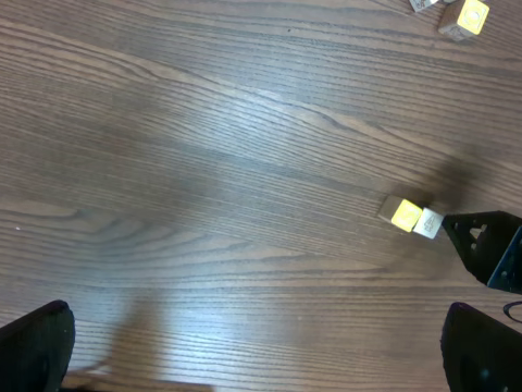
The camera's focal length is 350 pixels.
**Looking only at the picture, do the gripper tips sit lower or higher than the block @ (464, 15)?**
lower

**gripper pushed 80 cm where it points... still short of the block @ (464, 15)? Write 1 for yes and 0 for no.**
0

